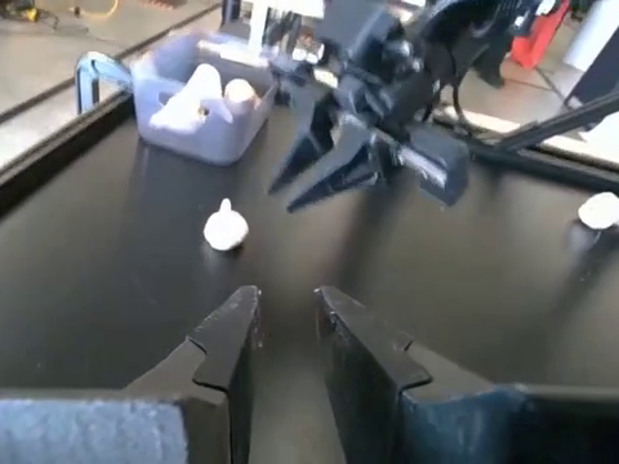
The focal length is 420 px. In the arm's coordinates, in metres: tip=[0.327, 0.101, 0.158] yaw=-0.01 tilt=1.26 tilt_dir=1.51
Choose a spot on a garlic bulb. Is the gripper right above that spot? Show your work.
Garlic bulb: pixel (223, 228)
Where the gripper would land: below the image
Error right in the image ≈ -0.018 m
Error up in the image ≈ 0.212 m
Image right, in the arm's axes = (cos(yaw), sin(yaw)) = (cos(-0.01), sin(-0.01)) = (1.000, -0.010)
Image up, in the arm's axes = (-sin(yaw), cos(yaw)) = (0.010, 1.000)
Move = error right × image right + error up × image up = -0.018 × (1.000, -0.010) + 0.212 × (0.010, 1.000) = (-0.016, 0.212) m
New position = tip + move = (0.327, 0.101) + (-0.016, 0.212) = (0.311, 0.313) m
Distance to move = √((-0.016)² + 0.212²) = 0.213 m
Lined up (within 0.02 m)? 0.213 ≥ 0.02, so no
